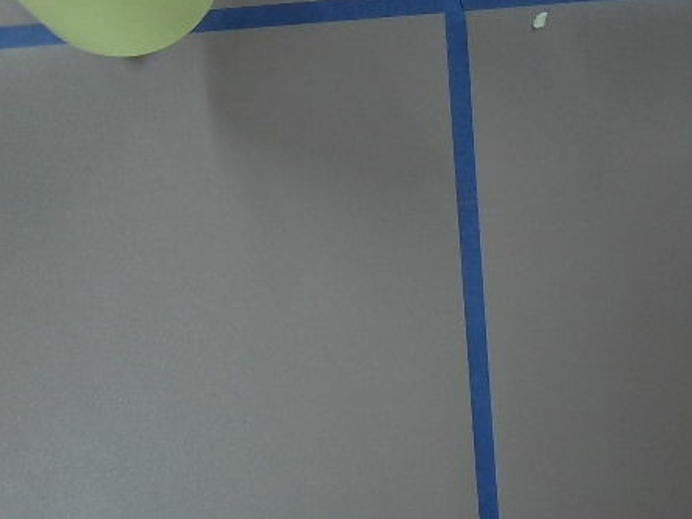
Question: Can you estimate how far pixel <661, 67> is from pixel <41, 173>?
a. 29.7 cm b. 62.0 cm c. 14.2 cm
Answer: a. 29.7 cm

Question: Can you estimate how far pixel <287, 201> is from pixel <641, 402>?
a. 30.2 cm b. 45.6 cm c. 13.3 cm d. 20.0 cm
Answer: d. 20.0 cm

Question: Can you estimate how far pixel <116, 3> is from pixel <116, 434>?
a. 10.0 cm b. 48.1 cm c. 21.9 cm
Answer: c. 21.9 cm

